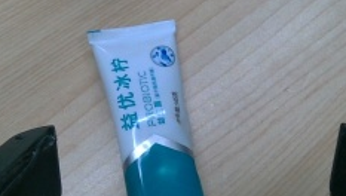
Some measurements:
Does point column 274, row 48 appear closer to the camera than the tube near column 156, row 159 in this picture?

No.

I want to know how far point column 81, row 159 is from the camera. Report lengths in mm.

Roughly 163 mm.

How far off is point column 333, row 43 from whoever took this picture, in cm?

Roughly 17.6 cm.

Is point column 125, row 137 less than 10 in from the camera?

Yes.

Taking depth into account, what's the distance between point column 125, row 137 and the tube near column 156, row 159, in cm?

Roughly 1.8 cm.

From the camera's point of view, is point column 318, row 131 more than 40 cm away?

No.

